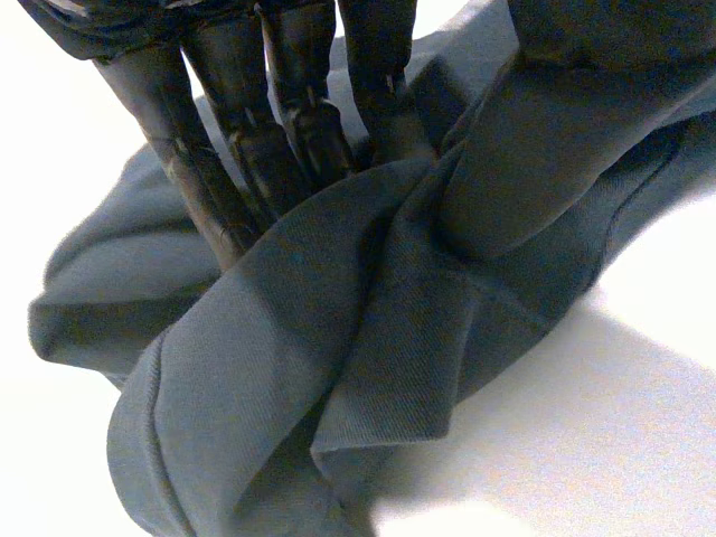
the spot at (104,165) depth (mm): 599
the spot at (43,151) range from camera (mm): 564
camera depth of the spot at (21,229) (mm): 573
